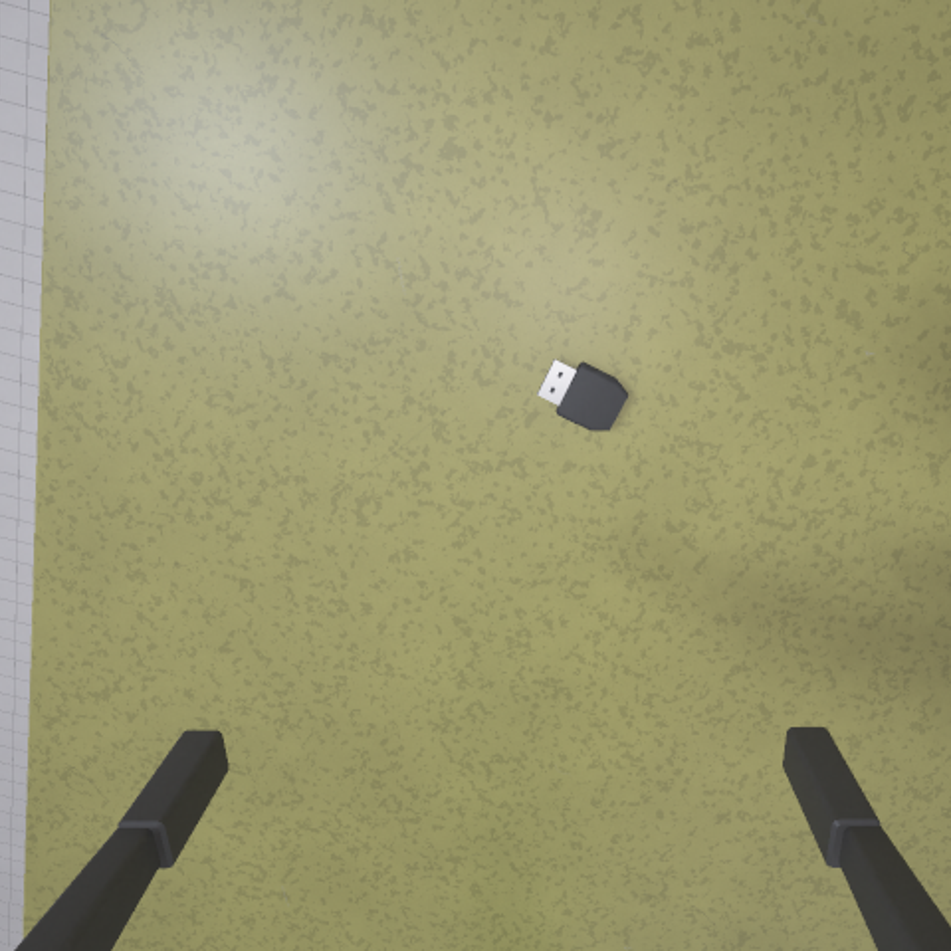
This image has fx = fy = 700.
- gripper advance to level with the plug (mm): 152
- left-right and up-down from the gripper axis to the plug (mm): 21 right and 23 up
